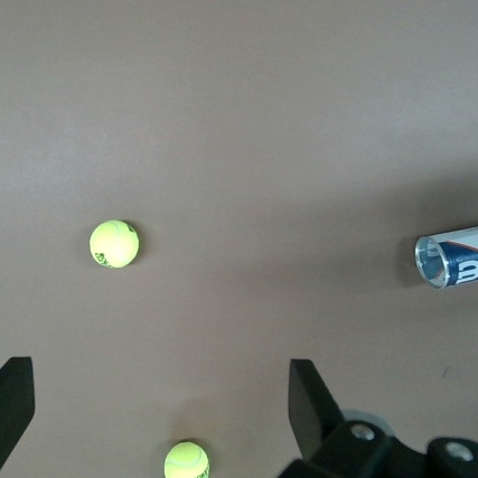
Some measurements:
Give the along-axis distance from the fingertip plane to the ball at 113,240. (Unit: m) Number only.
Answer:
0.432
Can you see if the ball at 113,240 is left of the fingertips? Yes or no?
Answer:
Yes.
